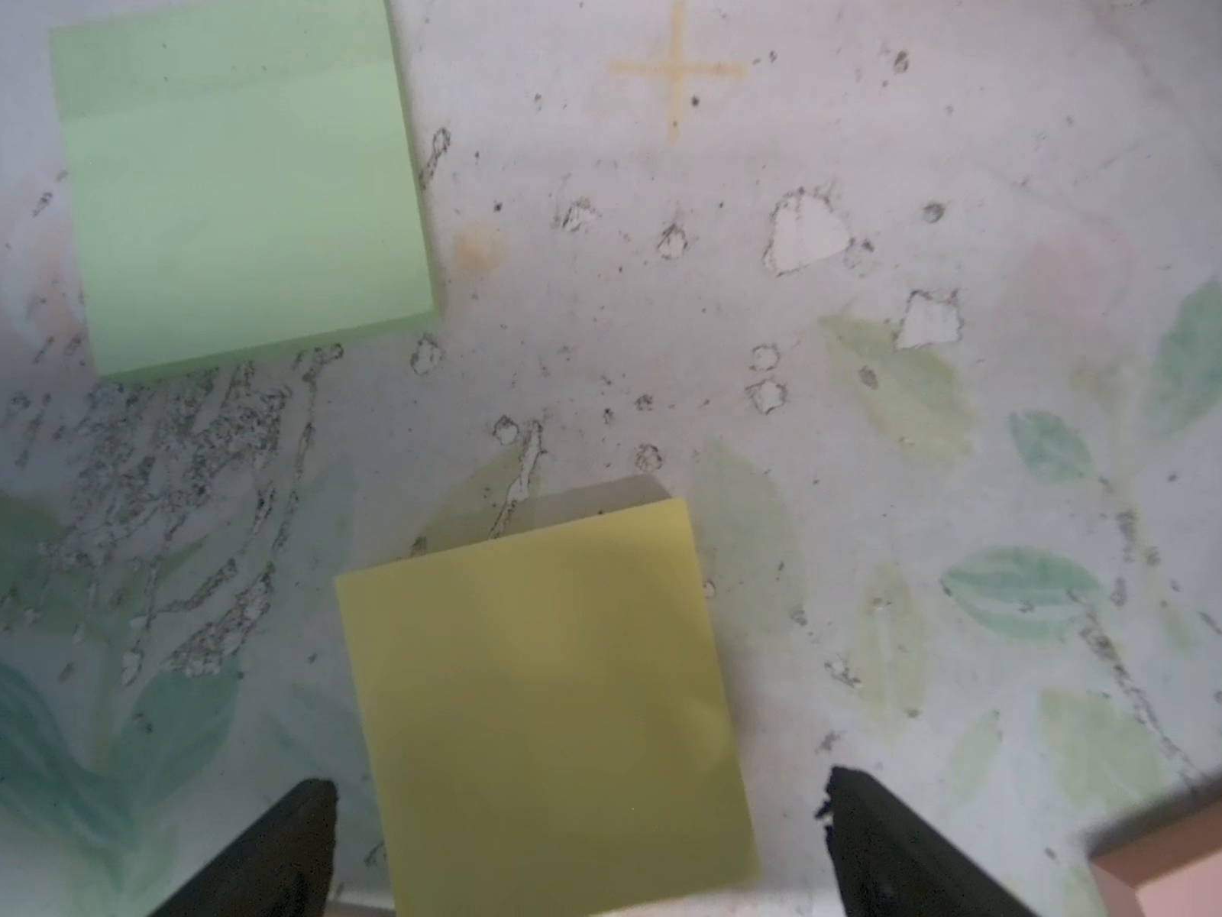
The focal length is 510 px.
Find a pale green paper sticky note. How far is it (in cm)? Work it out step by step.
Position in the image: (248, 227)
Opposite edges: (72, 206), (409, 150)
Size in the image = √((409 − 72)² + (206 − 150)²) = 342 px
Physical size ≈ 7.8 cm
Depth = focal length × physical size / size in the image = 510 × 7.8 / 342 = 11.6 cm
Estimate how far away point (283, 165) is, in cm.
11.9
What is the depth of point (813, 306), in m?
0.121
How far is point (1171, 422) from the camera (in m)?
0.121
